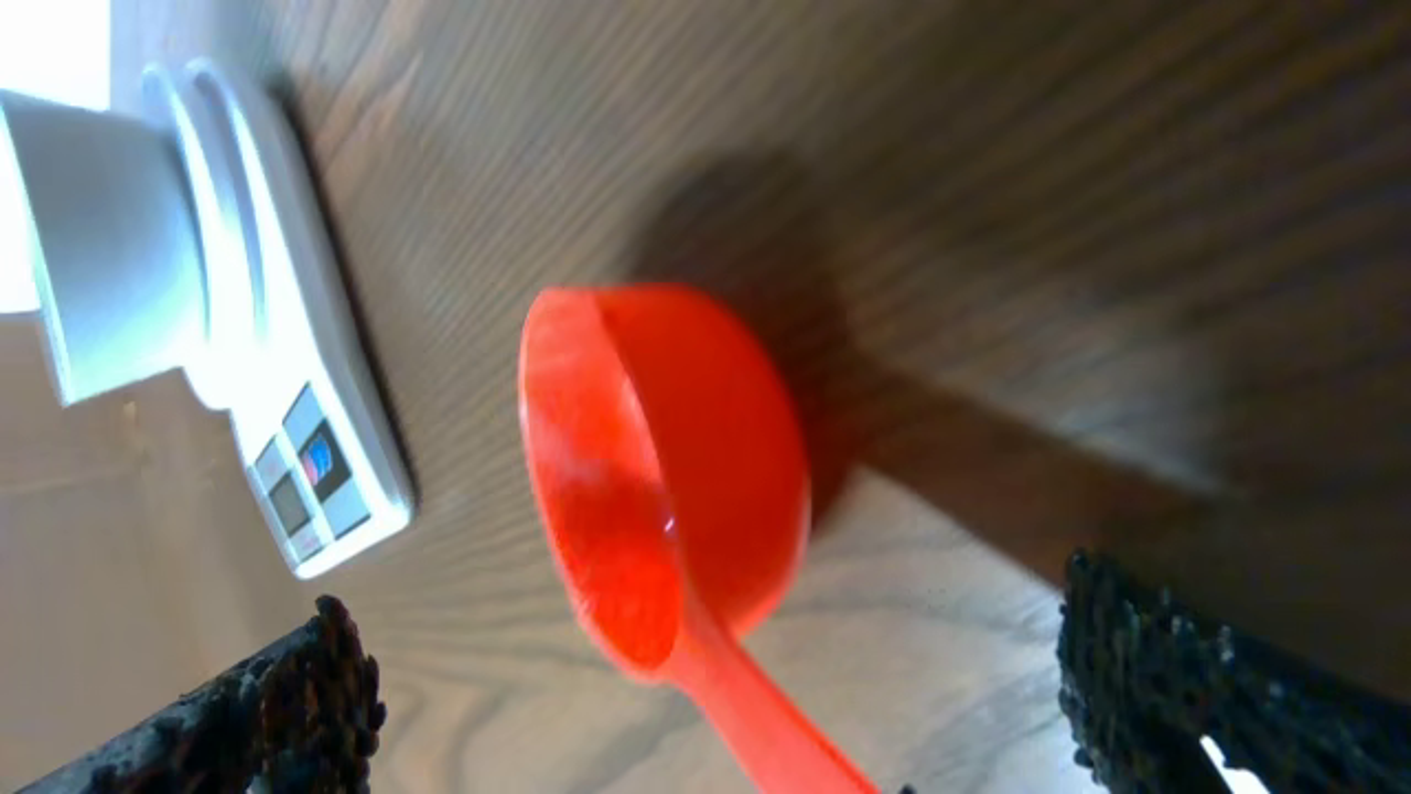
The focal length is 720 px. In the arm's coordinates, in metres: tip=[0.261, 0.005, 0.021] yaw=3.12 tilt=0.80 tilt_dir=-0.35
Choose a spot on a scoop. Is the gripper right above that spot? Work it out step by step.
Scoop: pixel (664, 442)
Going straight down, the gripper lands at: (863, 564)
Error right in the image ≈ -0.012 m
Error up in the image ≈ 0.026 m
Image right, in the arm's axes = (cos(yaw), sin(yaw)) = (cos(3.12), sin(3.12)) = (-1.000, 0.022)
Image up, in the arm's axes = (-sin(yaw), cos(yaw)) = (-0.022, -1.000)
Move = error right * image right + error up * image up = -0.012 * (-1.000, 0.022) + 0.026 * (-0.022, -1.000) = (0.011, -0.026) m
New position = tip + move = (0.261, 0.005) + (0.011, -0.026) = (0.272, -0.021) m
Distance to move = sqrt(0.011^2 + (-0.026)^2) = 0.028 m
Lined up (within 0.02 m)? 0.028 >= 0.02, so no
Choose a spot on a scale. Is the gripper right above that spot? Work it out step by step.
Scale: pixel (223, 301)
Going straight down, the gripper lands at: (863, 564)
Error right in the image ≈ -0.260 m
Error up in the image ≈ 0.034 m
Image right, in the arm's axes = (cos(yaw), sin(yaw)) = (cos(3.12), sin(3.12)) = (-1.000, 0.022)
Image up, in the arm's axes = (-sin(yaw), cos(yaw)) = (-0.022, -1.000)
Move = error right * image right + error up * image up = -0.260 * (-1.000, 0.022) + 0.034 * (-0.022, -1.000) = (0.259, -0.040) m
New position = tip + move = (0.261, 0.005) + (0.259, -0.040) = (0.520, -0.035) m
Distance to move = sqrt(0.259^2 + (-0.040)^2) = 0.262 m
Lined up (within 0.02 m)? 0.262 >= 0.02, so no
